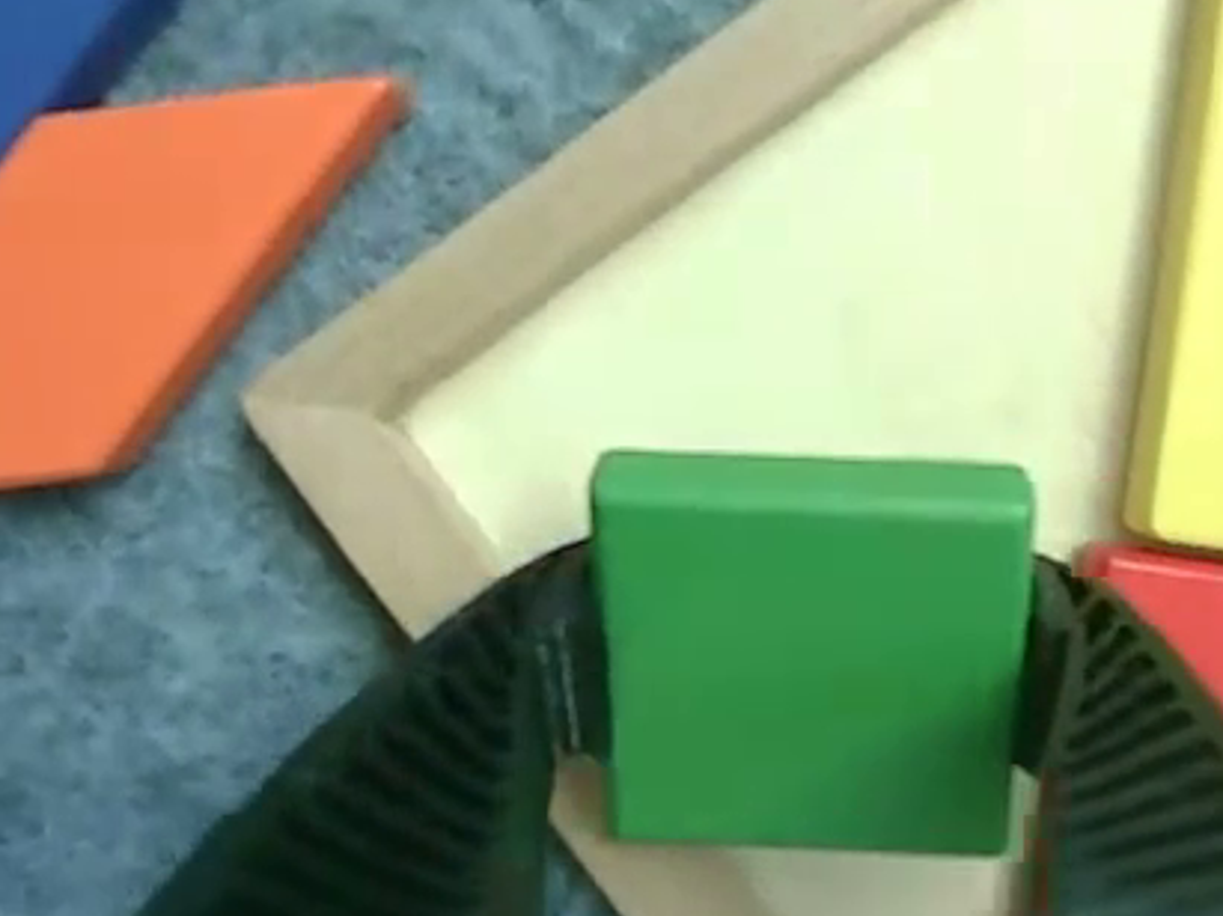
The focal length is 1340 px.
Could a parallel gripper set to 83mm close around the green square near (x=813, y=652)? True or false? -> True.
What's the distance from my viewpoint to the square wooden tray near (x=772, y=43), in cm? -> 13.1cm.
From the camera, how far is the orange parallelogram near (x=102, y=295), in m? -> 0.128m.
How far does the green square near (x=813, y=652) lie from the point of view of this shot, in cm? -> 11.3cm.
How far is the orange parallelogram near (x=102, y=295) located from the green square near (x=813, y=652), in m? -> 0.075m.
